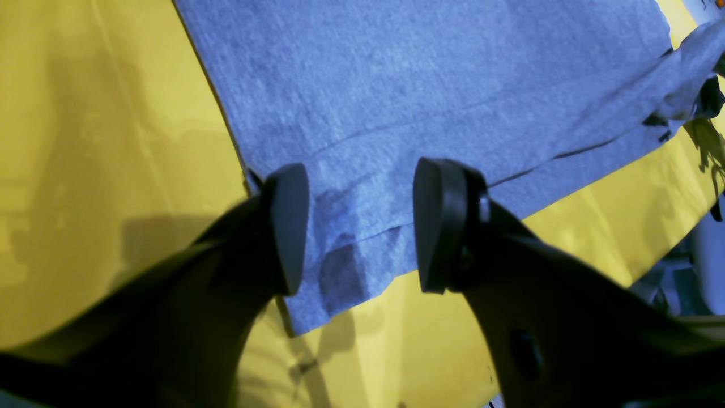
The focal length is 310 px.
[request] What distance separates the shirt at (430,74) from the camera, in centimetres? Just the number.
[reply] 26.3
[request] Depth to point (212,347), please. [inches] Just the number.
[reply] 2.7
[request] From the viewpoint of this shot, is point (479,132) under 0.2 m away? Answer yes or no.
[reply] No
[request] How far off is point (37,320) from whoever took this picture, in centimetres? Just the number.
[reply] 15.1
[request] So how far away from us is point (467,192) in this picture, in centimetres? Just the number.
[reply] 8.5
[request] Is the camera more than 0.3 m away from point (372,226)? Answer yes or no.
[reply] No
